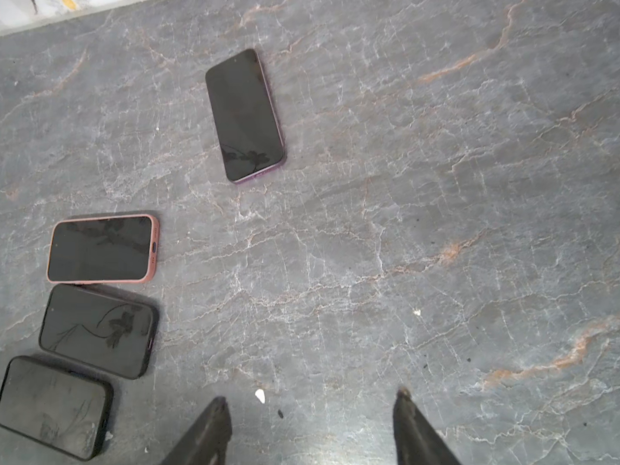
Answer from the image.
Prompt: will need to grip the purple-edged phone seen at [244, 116], how wide is it
A rough figure will do. Say it as you would aloud.
Response: seven centimetres

Prompt: Q: distance between the pink-cased phone seen at [103, 249] and the purple-edged phone seen at [244, 116]? A rough figure will do. Say it as you would aloud.
Response: twenty-two centimetres

